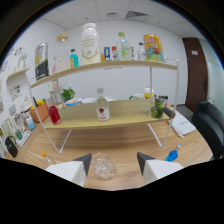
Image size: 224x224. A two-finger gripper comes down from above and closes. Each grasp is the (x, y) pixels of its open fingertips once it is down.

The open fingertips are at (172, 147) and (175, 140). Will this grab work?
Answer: No

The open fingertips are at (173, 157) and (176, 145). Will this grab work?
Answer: Yes

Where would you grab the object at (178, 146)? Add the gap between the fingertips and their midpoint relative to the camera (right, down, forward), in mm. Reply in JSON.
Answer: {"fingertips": [[175, 146], [175, 156]], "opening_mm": 49, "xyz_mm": [220, 134, 216]}

